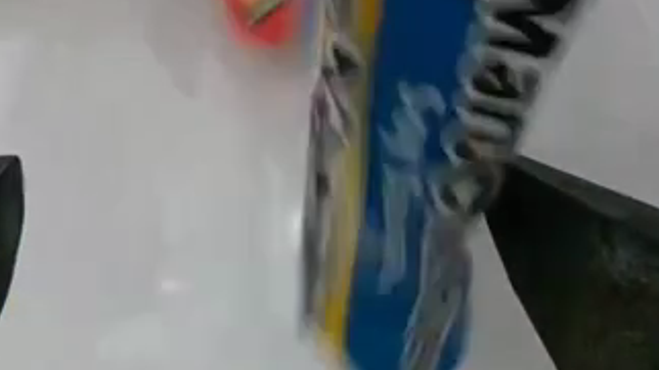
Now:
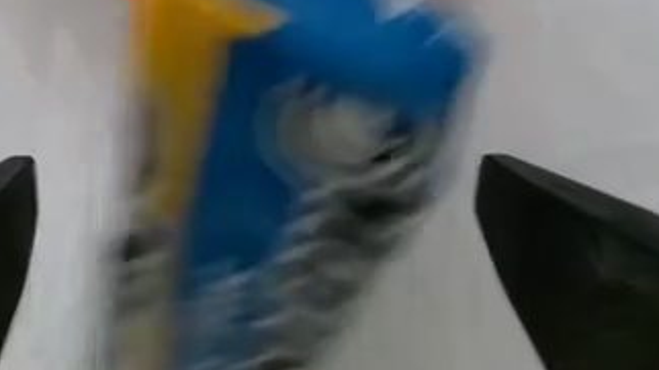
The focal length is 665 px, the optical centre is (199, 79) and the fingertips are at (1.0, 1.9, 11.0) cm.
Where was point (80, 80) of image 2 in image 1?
[194, 86]
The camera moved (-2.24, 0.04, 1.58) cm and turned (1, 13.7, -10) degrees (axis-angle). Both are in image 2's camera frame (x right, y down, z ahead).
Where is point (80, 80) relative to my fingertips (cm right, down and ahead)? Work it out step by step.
Same point in image 1: (194, 86)
Lens distortion: small
Without the rotation = (194, 86) rotated by (-1, -13.7, 10) degrees = (30, 83)
Disparity in x = 30 − 80 = -50 px
Pixels from centre = 30 − 199 = -169 px
Depth = (focal length × move right − pixels from centre × move ahead) / disparity = (665 × (-2.24) − (-169) × 1.58) / (-50) = (-1489.6 − (-267.02)) / (-50) = -1222.58 / (-50) = 24.5 cm
Right of the camera = (x − centre x) × depth / focal length = (80 − 199) × 24.5 / 665 = -4.4 cm
Down from the camera = (y − centre y) × depth / focal length = (80 − 79) × 24.5 / 665 = 0.0 cm
Offset = (right, down, depth) − fingertips = (-4.4, 0.0, 24.5) − (1.0, 1.9, 11.0) = (-5.4, -1.9, 13.5) cm
Is that point where the fingertips would close? no
